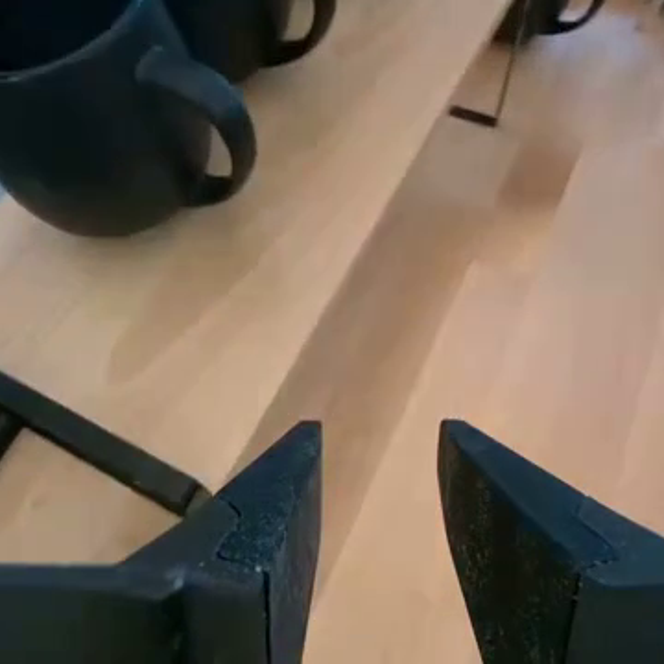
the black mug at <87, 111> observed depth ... 21.6 cm
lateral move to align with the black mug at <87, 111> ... Left 9.6 cm
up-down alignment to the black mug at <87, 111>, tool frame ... Up 5.9 cm
